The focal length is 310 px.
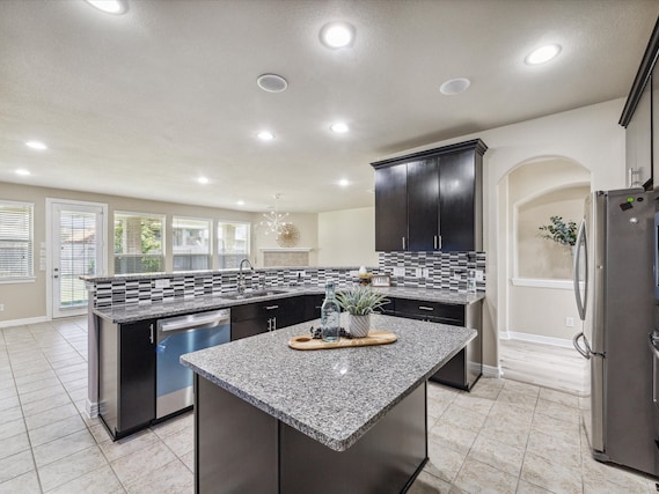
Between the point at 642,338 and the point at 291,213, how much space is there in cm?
863

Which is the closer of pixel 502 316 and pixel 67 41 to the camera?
pixel 67 41

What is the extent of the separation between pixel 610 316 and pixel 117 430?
3.38 meters

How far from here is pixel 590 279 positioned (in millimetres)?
1985

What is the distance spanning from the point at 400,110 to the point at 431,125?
20.0 inches

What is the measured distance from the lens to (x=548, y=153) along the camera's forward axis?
2772 millimetres

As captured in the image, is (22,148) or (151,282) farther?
(22,148)

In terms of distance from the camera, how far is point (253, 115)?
283 cm

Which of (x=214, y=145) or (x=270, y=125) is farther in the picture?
(x=214, y=145)

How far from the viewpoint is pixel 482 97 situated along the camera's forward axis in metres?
2.45

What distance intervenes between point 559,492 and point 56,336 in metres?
6.44

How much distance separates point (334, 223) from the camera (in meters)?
9.47

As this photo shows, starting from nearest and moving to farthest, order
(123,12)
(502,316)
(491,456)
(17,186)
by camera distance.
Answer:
1. (123,12)
2. (491,456)
3. (502,316)
4. (17,186)

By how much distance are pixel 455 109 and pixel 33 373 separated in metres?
5.15

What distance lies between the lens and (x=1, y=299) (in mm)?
5491

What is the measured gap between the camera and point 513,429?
2.23m

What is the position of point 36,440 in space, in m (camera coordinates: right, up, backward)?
(-2.09, -1.39, -2.28)

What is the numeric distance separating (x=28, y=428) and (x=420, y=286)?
12.4 feet

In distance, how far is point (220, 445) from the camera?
1.31m

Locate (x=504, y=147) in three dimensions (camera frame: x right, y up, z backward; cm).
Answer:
(178, 101, -304)

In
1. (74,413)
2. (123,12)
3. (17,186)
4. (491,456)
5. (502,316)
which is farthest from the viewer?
(17,186)

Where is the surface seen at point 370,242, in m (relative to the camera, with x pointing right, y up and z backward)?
(1.17, 0.14, -8.59)

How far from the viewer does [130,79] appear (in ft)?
7.37
